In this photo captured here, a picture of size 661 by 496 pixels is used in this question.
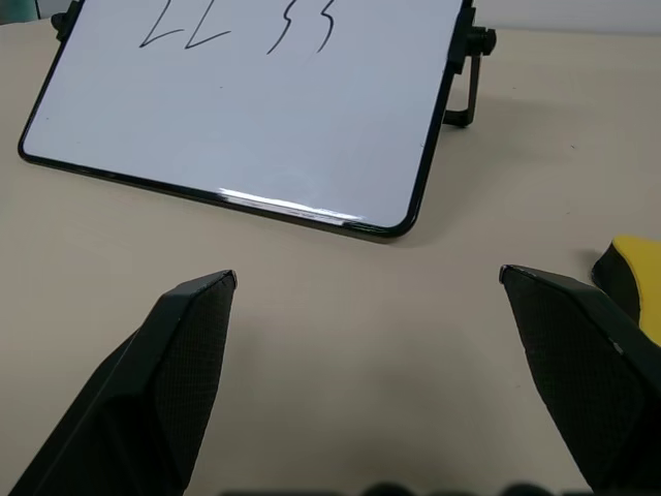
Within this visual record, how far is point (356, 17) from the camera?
0.778 feet

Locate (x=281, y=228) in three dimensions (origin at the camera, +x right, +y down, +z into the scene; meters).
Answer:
(-0.024, -0.010, 0.223)

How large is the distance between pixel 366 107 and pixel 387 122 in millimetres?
15

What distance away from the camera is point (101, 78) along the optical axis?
278mm

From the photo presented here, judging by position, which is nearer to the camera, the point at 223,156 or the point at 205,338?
the point at 205,338

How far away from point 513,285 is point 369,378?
68 millimetres

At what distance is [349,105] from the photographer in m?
0.221

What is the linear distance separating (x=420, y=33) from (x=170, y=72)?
0.519 ft

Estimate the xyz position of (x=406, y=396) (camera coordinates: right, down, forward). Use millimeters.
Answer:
(28, 51, 139)

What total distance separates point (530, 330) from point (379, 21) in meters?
0.206

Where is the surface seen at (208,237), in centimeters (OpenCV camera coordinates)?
(-6.3, -0.6, 21.9)

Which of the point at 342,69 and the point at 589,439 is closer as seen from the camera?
the point at 589,439

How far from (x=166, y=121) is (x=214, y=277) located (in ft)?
0.635

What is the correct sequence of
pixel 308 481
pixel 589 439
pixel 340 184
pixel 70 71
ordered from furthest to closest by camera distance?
pixel 70 71
pixel 340 184
pixel 308 481
pixel 589 439

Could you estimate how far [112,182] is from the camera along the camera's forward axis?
0.256 m

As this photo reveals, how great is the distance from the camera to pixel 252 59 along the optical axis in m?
0.248

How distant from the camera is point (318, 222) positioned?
0.209m

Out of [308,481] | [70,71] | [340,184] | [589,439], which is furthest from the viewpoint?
[70,71]

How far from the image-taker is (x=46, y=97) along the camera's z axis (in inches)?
11.37

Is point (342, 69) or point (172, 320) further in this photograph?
point (342, 69)

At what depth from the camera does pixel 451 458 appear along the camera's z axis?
0.395ft

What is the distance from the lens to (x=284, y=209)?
0.701 feet

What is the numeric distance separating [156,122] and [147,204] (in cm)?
5.2
